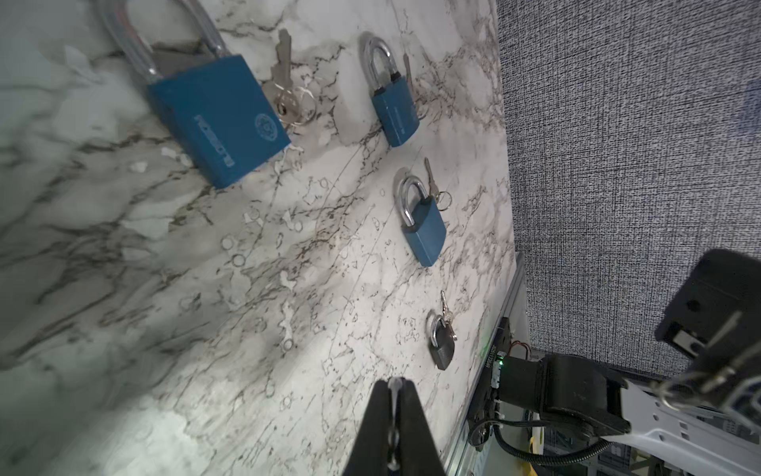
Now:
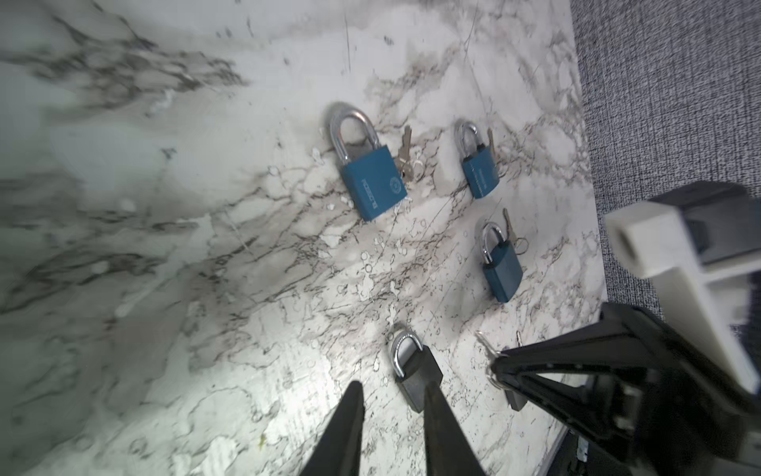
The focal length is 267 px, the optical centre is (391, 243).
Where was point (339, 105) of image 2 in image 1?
out of view
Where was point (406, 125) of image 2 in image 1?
[280, 28]
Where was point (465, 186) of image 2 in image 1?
[379, 130]
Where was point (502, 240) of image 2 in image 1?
[424, 197]
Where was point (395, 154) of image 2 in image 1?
[265, 75]
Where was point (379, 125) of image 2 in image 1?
[228, 21]
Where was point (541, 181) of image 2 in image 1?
[462, 126]
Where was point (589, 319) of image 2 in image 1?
[500, 262]
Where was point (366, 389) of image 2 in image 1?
[257, 426]
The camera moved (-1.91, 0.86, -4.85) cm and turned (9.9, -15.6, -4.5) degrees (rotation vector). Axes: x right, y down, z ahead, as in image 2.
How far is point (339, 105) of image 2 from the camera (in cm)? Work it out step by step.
Match in image 1: out of view, so can't triangulate
Depth ≈ 16.7 cm
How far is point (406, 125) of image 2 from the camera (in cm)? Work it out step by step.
Match in image 1: (280, 28)
Lens distortion: small, but non-square pixels can throw off triangulation
Depth ≈ 20.0 cm
